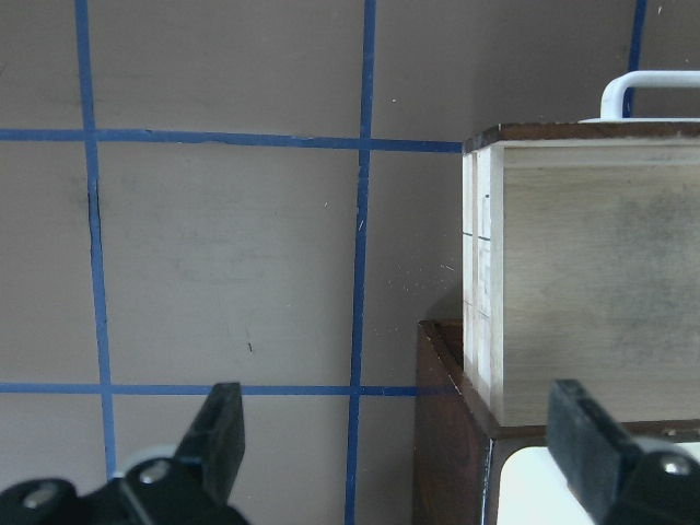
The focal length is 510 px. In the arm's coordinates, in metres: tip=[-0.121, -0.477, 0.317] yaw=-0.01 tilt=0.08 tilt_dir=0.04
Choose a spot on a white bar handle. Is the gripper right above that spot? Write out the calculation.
White bar handle: pixel (638, 79)
Spot straight below the gripper: (351, 234)
Error right in the picture ≈ 0.176 m
Error up in the picture ≈ 0.115 m
Picture right, in the arm's axes = (cos(yaw), sin(yaw)) = (cos(-0.01), sin(-0.01)) = (1.000, -0.010)
Picture up, in the arm's axes = (-sin(yaw), cos(yaw)) = (0.010, 1.000)
Move = error right · picture right + error up · picture up = 0.176 · (1.000, -0.010) + 0.115 · (0.010, 1.000) = (0.177, 0.113) m
New position = tip + move = (-0.121, -0.477) + (0.177, 0.113) = (0.056, -0.364) m
Distance to move = √(0.177² + 0.113²) = 0.210 m
Lined up (within 0.02 m)? 0.210 ≥ 0.02, so no
